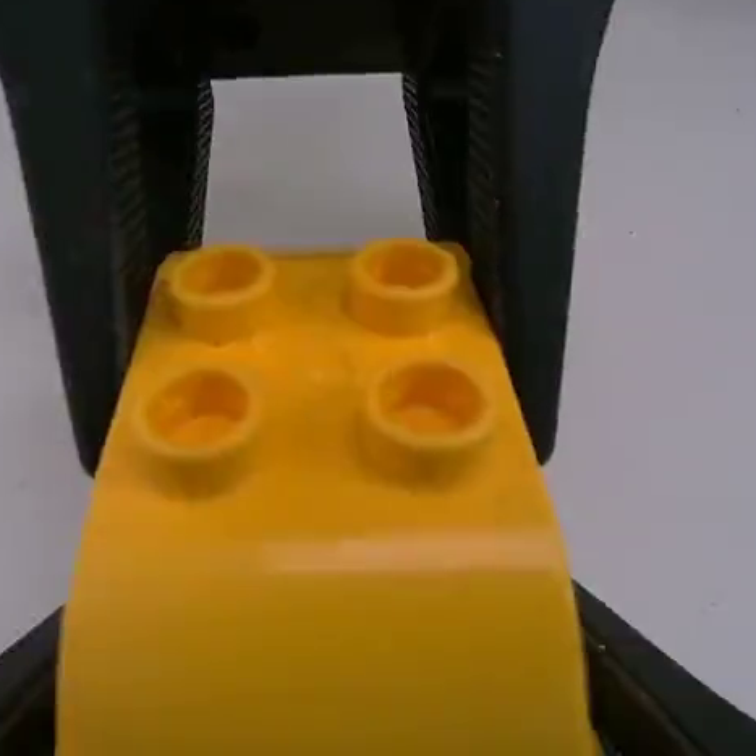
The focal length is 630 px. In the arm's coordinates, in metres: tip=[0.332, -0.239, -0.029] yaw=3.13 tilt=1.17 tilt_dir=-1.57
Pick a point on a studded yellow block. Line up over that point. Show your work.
Studded yellow block: pixel (318, 628)
Where the gripper would land: (331, 603)
Gap right in the image ≈ 0.000 m
Gap up in the image ≈ -0.020 m
Image right, in the arm's axes = (cos(yaw), sin(yaw)) = (cos(3.13), sin(3.13)) = (-1.000, 0.012)
Image up, in the arm's axes = (-sin(yaw), cos(yaw)) = (-0.012, -1.000)
Move = gap right · image right + gap up · image up = 0.000 · (-1.000, 0.012) + (-0.020) · (-0.012, -1.000) = (0.000, 0.020) m
New position = tip + move = (0.332, -0.239) + (0.000, 0.020) = (0.332, -0.219) m
Length of the move = √(0.000² + 0.020²) = 0.02000 m
Lined up before moving (within 0.02 m)? 0.02000 ≥ 0.02, so no
